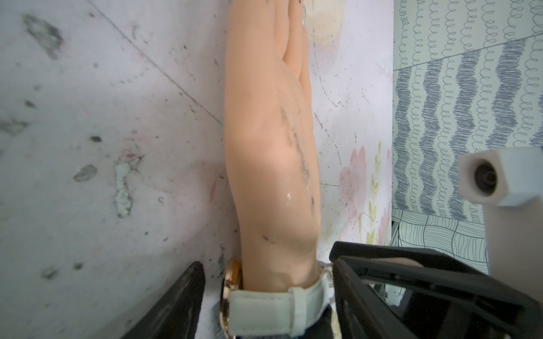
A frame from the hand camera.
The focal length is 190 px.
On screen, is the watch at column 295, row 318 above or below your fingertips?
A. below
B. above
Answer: A.
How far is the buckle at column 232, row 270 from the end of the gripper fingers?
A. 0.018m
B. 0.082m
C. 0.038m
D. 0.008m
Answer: A.
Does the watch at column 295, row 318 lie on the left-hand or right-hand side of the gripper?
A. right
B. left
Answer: A.
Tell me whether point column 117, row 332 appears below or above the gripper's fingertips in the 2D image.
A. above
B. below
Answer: B.
